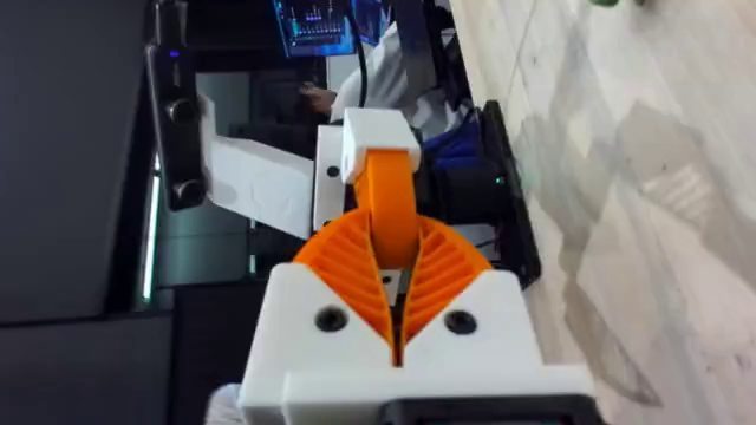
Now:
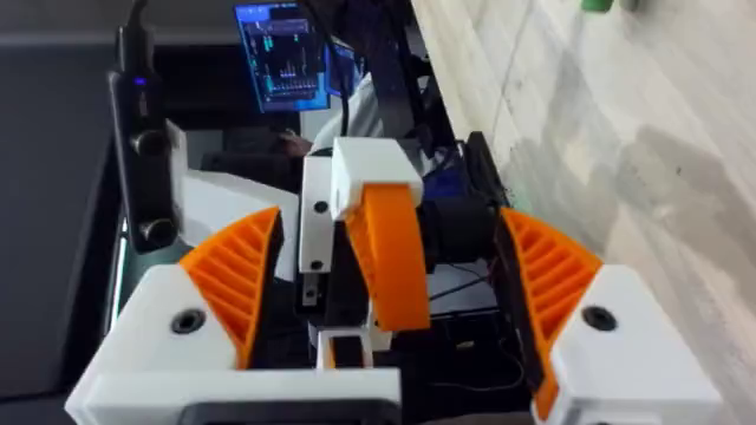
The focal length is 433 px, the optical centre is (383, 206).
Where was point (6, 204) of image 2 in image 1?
[47, 143]
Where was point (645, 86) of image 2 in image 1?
[643, 79]
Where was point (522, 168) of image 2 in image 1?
[531, 141]
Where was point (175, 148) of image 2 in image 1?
[204, 116]
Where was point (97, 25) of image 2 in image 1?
out of view
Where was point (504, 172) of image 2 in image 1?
[515, 144]
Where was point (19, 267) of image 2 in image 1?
[62, 203]
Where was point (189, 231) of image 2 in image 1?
[217, 192]
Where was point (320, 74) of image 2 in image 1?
[346, 18]
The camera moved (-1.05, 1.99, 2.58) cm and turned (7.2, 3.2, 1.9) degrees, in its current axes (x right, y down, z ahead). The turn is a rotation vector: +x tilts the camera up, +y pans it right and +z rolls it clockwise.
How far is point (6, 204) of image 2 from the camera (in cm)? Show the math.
Same point in image 1: (47, 143)
Lens distortion: small
With the camera's turn undone = (47, 143) rotated by (-7.2, -3.2, -1.9) degrees = (9, 208)
Parallax in y = 208 − 204 = 4 px, too small to triangulate
Depth by eye ≈ 206.6 cm
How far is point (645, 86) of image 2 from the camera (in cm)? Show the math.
Same point in image 1: (643, 79)
Lens distortion: small
With the camera's turn undone = (643, 79) rotated by (-7.2, -3.2, -1.9) degrees = (601, 132)
Parallax in y = 132 − 86 = 46 px
Pixels from centre = 132 − 206 = -74 px
Depth = (focal length × move down − pixels from centre × move ahead) ÷ parallax = (433 × 1.99 − (-74) × 2.58) ÷ 46 = (861.67 − (-190.92)) ÷ 46 = 1052.59 ÷ 46 = 22.9 cm
